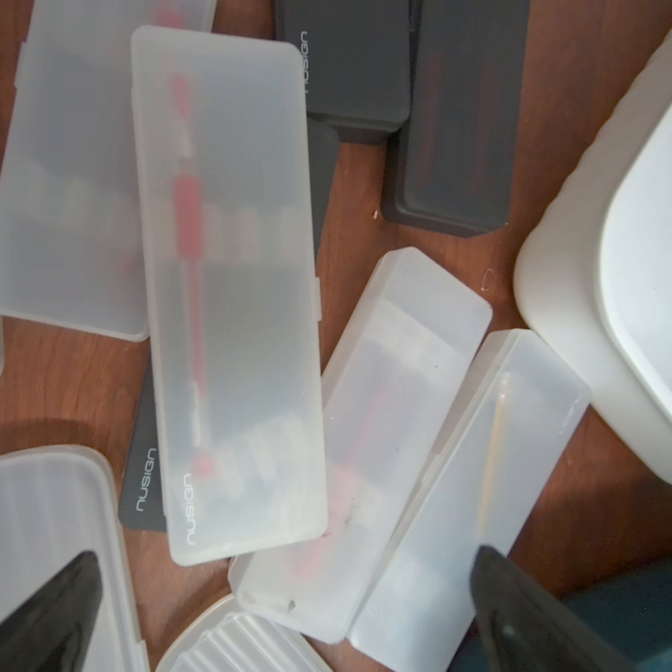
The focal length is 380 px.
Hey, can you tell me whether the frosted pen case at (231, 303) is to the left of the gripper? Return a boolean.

True

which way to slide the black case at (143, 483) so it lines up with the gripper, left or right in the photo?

Right

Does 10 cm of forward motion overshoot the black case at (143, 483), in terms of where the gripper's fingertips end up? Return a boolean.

True

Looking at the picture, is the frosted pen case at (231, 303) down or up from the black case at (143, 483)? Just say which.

Up

